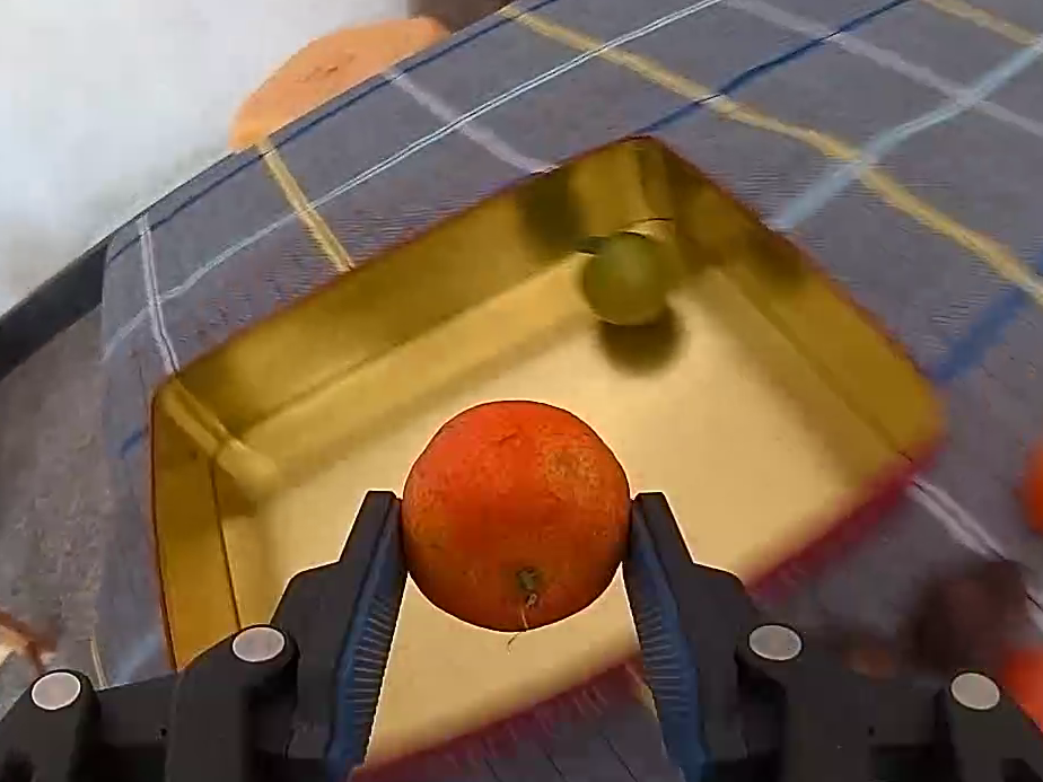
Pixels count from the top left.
1. if the fingers only open to 0.074 m, is the green fruit at pixel x=627, y=277 too wide for them?
Options: No | Yes
No
2. Ignoring horizontal offset, is the orange at pixel x=514, y=495 down or up from the green fruit at pixel x=627, y=277 in the frame?
Options: up | down
down
3. depth check: moving the green fruit at pixel x=627, y=277 to the orange at pixel x=514, y=495, does it go closer to the camera or farther from it?
Options: closer | farther
closer
